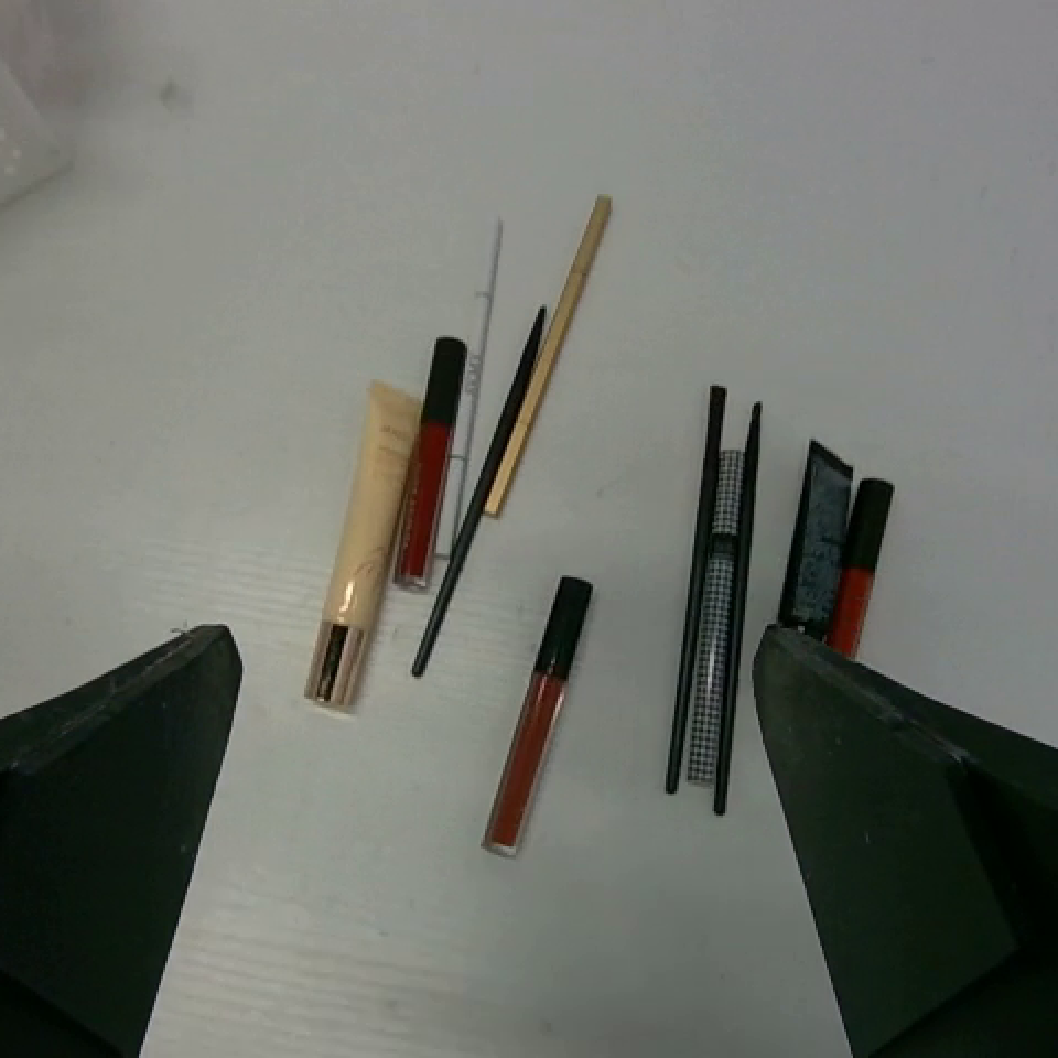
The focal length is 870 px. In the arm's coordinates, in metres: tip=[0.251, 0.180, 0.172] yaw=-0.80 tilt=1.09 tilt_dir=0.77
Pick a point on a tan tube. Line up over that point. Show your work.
Tan tube: pixel (360, 541)
Spot straight below the gripper: (498, 697)
Error right in the picture ~ -0.052 m
Error up in the picture ~ 0.057 m
Picture right, in the arm's axes = (cos(yaw), sin(yaw)) = (cos(-0.80), sin(-0.80)) = (0.697, -0.717)
Picture up, in the arm's axes = (-sin(yaw), cos(yaw)) = (0.717, 0.697)
Move = error right * picture right + error up * picture up = -0.052 * (0.697, -0.717) + 0.057 * (0.717, 0.697) = (0.005, 0.077) m
Goal = tip + move = (0.251, 0.180) + (0.005, 0.077) = (0.256, 0.257) m
Distance to move = sqrt(0.005**2 + 0.077**2) = 0.077 m
Already lined up (within 0.02 m)? 0.077 >= 0.02, so no
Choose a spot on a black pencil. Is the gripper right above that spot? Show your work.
Black pencil: pixel (481, 490)
Spot straight below the gripper: (498, 697)
Error right in the picture ~ -0.007 m
Error up in the picture ~ 0.081 m
Picture right, in the arm's axes = (cos(yaw), sin(yaw)) = (cos(-0.80), sin(-0.80)) = (0.697, -0.717)
Picture up, in the arm's axes = (-sin(yaw), cos(yaw)) = (0.717, 0.697)
Move = error right * picture right + error up * picture up = -0.007 * (0.697, -0.717) + 0.081 * (0.717, 0.697) = (0.053, 0.061) m
Goal = tip + move = (0.251, 0.180) + (0.053, 0.061) = (0.304, 0.241) m
Distance to move = sqrt(0.053**2 + 0.061**2) = 0.081 m
Lined up (within 0.02 m)? 0.081 >= 0.02, so no
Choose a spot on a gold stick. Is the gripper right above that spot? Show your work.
Gold stick: pixel (549, 353)
Spot straight below the gripper: (498, 697)
Error right in the picture ~ 0.021 m
Error up in the picture ~ 0.138 m
Picture right, in the arm's axes = (cos(yaw), sin(yaw)) = (cos(-0.80), sin(-0.80)) = (0.697, -0.717)
Picture up, in the arm's axes = (-sin(yaw), cos(yaw)) = (0.717, 0.697)
Move = error right * picture right + error up * picture up = 0.021 * (0.697, -0.717) + 0.138 * (0.717, 0.697) = (0.114, 0.081) m
Goal = tip + move = (0.251, 0.180) + (0.114, 0.081) = (0.365, 0.261) m
Distance to move = sqrt(0.114**2 + 0.081**2) = 0.140 m
Lined up (within 0.02 m)? 0.140 >= 0.02, so no
